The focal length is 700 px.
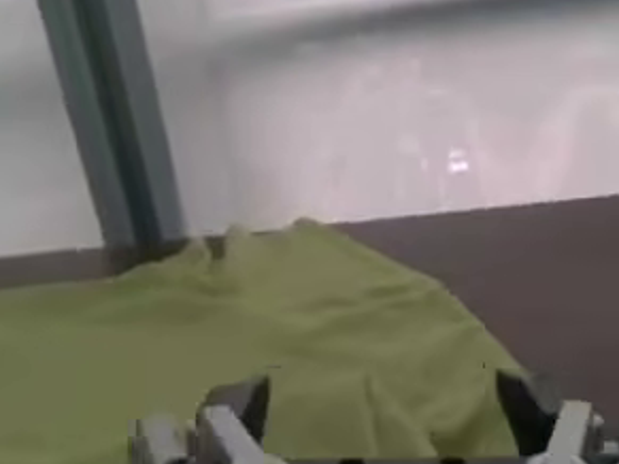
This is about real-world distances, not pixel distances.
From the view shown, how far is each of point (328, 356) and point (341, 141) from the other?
41.1 cm

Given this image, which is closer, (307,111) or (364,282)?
(364,282)

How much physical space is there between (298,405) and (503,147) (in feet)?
1.57

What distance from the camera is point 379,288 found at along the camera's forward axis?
0.46 metres

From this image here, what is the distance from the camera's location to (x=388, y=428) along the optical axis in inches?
12.75

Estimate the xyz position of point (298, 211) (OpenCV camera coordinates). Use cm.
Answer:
(-1.1, -2.3, 81.0)

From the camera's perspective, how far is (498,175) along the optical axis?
2.486 feet

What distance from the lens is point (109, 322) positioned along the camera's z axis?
491mm

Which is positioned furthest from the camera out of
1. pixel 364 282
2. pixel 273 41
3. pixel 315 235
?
pixel 273 41

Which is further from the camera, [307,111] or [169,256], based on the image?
[307,111]

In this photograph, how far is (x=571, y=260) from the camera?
0.46 m

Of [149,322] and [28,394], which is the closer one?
[28,394]

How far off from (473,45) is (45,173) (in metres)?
0.50

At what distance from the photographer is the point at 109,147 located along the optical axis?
2.598 ft

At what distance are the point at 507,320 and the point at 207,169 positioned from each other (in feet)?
1.57

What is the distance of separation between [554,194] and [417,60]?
0.21m

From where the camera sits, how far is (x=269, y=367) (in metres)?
0.40

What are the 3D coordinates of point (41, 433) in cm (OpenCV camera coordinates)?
(-14.1, 10.6, 38.0)

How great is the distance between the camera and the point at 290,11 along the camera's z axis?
2.394 feet

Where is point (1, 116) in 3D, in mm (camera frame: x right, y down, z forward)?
(-342, -129, 800)

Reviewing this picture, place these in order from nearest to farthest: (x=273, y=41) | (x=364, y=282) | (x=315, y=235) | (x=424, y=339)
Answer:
(x=424, y=339), (x=364, y=282), (x=315, y=235), (x=273, y=41)

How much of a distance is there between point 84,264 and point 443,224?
0.30m

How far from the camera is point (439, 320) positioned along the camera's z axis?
1.352ft
